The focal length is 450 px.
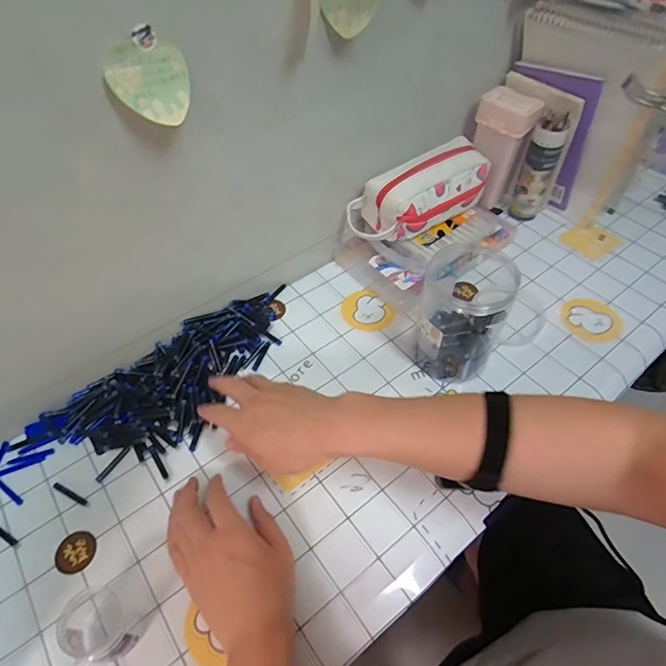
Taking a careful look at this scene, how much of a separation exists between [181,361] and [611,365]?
0.566m

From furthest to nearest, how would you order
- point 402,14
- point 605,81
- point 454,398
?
point 605,81 → point 402,14 → point 454,398

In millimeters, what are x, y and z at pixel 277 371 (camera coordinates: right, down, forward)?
(-74, 52, 597)

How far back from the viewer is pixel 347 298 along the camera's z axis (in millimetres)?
675

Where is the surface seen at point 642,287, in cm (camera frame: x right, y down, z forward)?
(47.6, -6.9, 68.7)

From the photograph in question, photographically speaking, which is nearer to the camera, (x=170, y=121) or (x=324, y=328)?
(x=170, y=121)

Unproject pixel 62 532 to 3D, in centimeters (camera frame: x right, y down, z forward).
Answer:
(-28.6, 21.1, 47.3)

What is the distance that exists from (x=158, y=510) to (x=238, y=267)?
1.098ft

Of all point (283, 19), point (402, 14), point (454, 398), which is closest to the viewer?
point (454, 398)

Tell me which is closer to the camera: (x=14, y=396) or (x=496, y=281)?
(x=14, y=396)

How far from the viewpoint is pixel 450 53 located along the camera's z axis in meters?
0.643

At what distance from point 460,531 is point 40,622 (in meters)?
0.416

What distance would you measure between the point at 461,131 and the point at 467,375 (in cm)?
42.0

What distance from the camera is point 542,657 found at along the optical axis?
414mm

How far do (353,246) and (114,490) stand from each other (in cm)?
46.5

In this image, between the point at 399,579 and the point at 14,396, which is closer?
the point at 399,579

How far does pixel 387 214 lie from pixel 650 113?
1.297ft

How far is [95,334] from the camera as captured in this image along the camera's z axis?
573 mm

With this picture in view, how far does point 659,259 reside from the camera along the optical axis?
28.48 inches

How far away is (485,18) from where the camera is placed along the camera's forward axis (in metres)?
0.629

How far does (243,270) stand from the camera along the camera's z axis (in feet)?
2.134

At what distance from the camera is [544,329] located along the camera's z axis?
634 mm

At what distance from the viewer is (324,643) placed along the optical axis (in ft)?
1.340
